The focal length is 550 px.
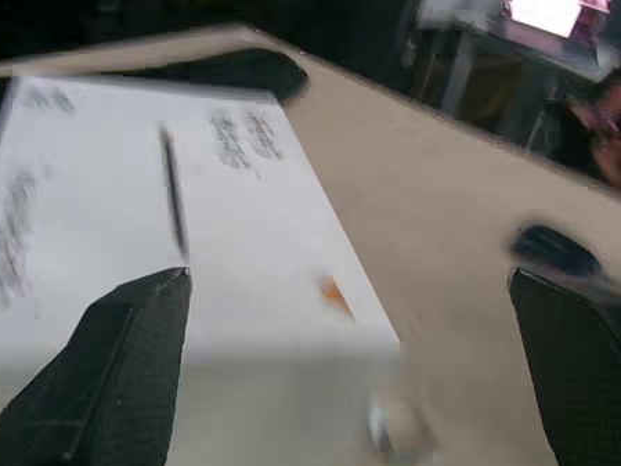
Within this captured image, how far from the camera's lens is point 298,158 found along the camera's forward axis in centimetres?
24.0

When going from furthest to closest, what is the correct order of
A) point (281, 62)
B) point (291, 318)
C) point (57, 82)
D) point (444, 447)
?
point (281, 62), point (444, 447), point (57, 82), point (291, 318)

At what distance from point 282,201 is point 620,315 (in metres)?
0.147

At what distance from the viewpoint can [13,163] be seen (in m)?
0.189

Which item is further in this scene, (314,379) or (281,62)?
(281,62)

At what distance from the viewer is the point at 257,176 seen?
0.721 ft

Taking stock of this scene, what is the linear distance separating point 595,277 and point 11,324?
0.483 m

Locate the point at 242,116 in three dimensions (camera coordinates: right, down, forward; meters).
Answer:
(-0.032, -0.055, 0.261)

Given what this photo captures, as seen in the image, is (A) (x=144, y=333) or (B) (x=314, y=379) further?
(B) (x=314, y=379)

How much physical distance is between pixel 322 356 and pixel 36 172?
0.118 m

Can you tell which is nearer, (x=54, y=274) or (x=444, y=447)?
(x=54, y=274)

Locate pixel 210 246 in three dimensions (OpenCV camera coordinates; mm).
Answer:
(-32, 4, 177)

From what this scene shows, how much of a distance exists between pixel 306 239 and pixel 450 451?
18.3 centimetres

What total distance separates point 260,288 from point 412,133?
0.569 meters

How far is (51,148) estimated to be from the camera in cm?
20.2

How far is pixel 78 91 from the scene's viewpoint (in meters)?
0.243

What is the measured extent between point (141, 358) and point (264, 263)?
0.103 meters

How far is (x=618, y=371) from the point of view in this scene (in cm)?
6.8

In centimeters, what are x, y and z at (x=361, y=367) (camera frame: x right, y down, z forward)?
(1.5, 4.0, 16.3)

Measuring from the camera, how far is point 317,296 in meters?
0.170

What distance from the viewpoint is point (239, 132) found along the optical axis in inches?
9.71

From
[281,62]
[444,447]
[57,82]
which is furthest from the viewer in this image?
[281,62]

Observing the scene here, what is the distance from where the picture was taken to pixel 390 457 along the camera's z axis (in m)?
0.295
